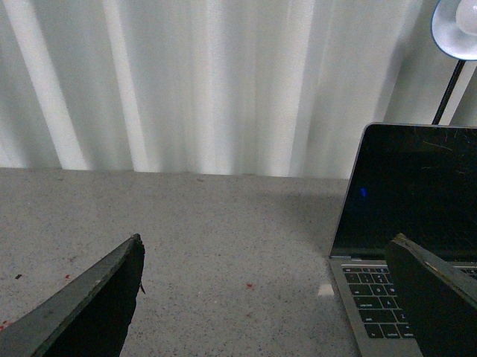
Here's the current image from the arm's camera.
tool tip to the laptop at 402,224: 36.8 centimeters
